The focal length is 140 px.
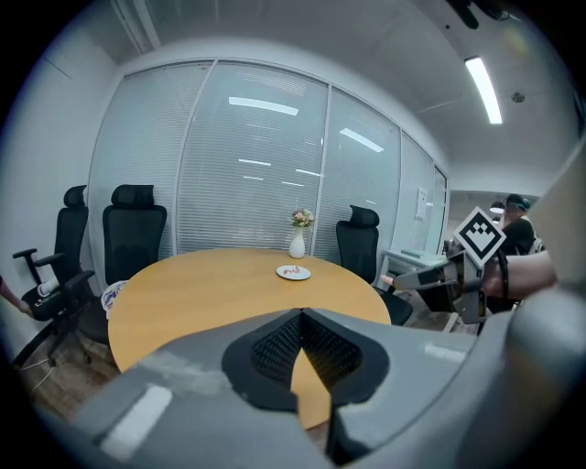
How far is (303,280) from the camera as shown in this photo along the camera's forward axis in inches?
21.67

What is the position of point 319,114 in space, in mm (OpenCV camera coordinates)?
(200, -1032, 940)

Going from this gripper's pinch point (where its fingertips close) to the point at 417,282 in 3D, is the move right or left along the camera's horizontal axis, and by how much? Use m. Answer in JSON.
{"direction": "right", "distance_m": 0.186}

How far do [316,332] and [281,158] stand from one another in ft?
3.508

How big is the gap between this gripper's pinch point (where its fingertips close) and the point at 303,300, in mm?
338

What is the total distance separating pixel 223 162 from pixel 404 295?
278.9cm

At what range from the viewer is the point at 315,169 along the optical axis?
102.3cm

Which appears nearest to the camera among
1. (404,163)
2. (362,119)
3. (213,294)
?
(213,294)

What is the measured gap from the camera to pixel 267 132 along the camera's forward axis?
2.836ft

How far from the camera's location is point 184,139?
2.263 ft

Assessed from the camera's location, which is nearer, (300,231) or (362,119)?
(300,231)

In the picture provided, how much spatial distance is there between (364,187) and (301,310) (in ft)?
4.467

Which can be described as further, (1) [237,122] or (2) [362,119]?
(2) [362,119]

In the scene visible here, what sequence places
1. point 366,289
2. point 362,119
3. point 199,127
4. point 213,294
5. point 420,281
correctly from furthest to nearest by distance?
point 362,119
point 199,127
point 366,289
point 213,294
point 420,281

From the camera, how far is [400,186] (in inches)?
52.82

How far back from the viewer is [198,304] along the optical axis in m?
0.305

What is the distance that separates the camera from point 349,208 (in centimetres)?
116.5

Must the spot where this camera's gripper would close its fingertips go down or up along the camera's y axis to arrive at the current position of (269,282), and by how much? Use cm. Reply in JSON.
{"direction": "down", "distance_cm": 12.1}

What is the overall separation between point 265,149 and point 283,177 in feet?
0.797

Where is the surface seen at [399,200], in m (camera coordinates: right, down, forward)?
(1.219, -0.426, 1.367)

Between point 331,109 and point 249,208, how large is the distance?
113.4 centimetres

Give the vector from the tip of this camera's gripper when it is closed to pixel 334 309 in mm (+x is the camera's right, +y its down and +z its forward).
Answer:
(111, 168, 274)

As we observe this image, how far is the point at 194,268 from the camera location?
0.489 meters

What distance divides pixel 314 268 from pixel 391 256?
1146 millimetres

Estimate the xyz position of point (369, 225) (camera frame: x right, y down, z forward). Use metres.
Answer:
(0.615, -0.089, 1.068)

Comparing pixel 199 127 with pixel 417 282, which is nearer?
pixel 417 282

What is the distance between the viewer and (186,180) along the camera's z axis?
2.509 ft
